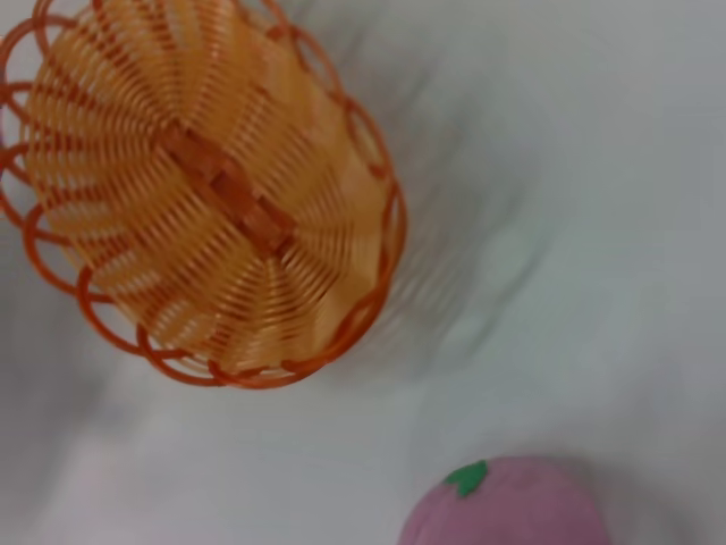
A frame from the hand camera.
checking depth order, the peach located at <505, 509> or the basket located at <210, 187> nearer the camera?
The peach.

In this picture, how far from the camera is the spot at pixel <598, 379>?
Roughly 22.7 cm.

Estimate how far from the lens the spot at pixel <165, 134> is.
Roughly 28.1 cm.

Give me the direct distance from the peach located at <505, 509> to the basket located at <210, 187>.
Roughly 16.4 cm.

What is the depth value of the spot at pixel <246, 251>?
Roughly 26.4 cm.

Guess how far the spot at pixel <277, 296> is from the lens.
Roughly 25.5 cm.

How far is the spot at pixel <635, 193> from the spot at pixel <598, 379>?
Roughly 6.4 cm.

